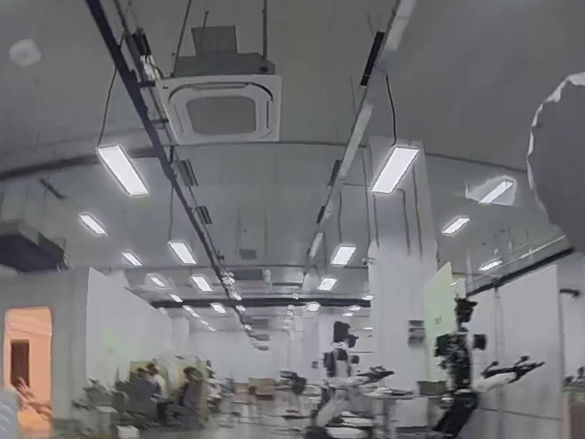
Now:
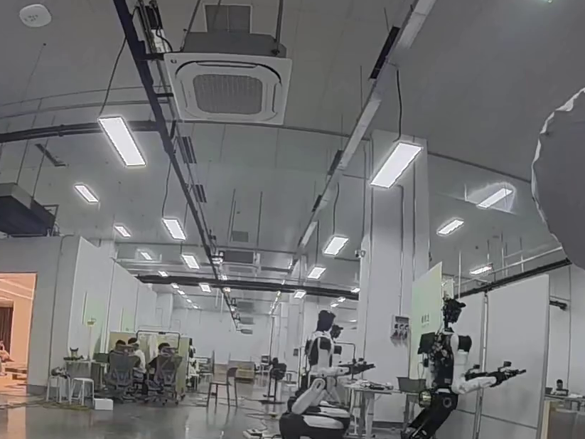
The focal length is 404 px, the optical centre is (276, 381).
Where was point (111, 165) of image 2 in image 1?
[114, 194]
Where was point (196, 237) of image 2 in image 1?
[205, 258]
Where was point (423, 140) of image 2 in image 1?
[419, 142]
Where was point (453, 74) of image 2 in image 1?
[442, 72]
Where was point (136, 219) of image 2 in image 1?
[144, 246]
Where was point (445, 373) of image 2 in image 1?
[463, 373]
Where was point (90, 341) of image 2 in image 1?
[110, 371]
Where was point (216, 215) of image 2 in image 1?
[222, 235]
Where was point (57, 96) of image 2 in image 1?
[55, 132]
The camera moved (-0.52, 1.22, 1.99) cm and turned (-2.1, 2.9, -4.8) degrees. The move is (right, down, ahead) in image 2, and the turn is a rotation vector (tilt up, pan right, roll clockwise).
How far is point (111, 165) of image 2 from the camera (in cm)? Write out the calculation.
Match in image 1: (114, 194)
Lens distortion: too large to triangulate
Depth by eye: about 737.0 cm
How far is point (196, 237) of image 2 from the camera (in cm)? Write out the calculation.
Match in image 1: (205, 258)
Lens distortion: too large to triangulate
Depth by eye: about 867.9 cm
